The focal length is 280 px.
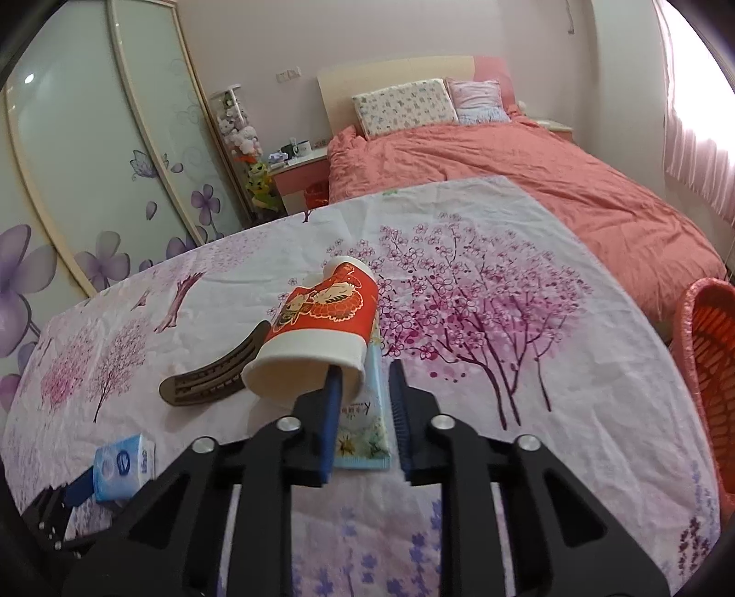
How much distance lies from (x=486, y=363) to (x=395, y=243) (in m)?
0.14

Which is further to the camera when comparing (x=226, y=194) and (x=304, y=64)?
(x=226, y=194)

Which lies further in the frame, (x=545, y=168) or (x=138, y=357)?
(x=545, y=168)

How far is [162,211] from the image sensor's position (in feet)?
3.79

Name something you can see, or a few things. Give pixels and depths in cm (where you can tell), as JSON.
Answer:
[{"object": "coral quilt", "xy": [528, 179], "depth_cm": 87.2}, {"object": "orange mesh basket", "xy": [710, 368]}, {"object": "flat printed sachet", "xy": [368, 432], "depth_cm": 13.0}]

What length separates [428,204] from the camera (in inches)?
11.57

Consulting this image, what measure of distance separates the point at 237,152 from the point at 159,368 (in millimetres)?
2035

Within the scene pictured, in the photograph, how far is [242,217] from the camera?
2088mm

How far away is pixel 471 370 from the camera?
150 mm

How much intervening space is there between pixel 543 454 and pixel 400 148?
5.016 ft

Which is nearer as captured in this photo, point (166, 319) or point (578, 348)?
point (578, 348)

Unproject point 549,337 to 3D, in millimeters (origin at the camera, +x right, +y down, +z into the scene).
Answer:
(114, 24, 149)

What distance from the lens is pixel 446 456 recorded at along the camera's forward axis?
6.7cm

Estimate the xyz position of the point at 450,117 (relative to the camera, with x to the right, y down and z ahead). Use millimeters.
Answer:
(566, -1221, 1560)

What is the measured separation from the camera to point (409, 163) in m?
1.14

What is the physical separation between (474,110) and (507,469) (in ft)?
7.00

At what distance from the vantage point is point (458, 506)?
47mm

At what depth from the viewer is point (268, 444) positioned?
0.07m
